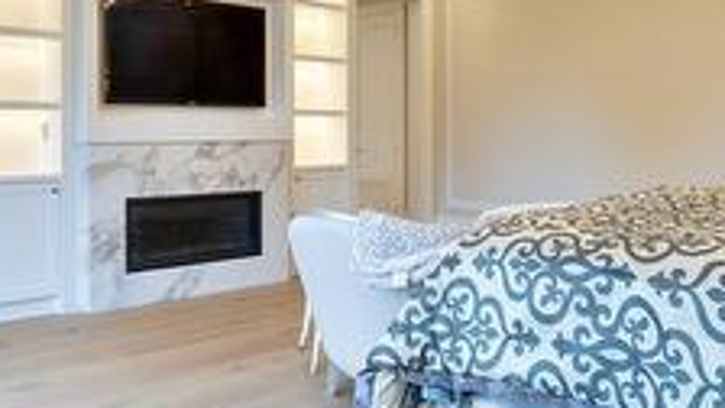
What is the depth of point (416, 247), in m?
2.291
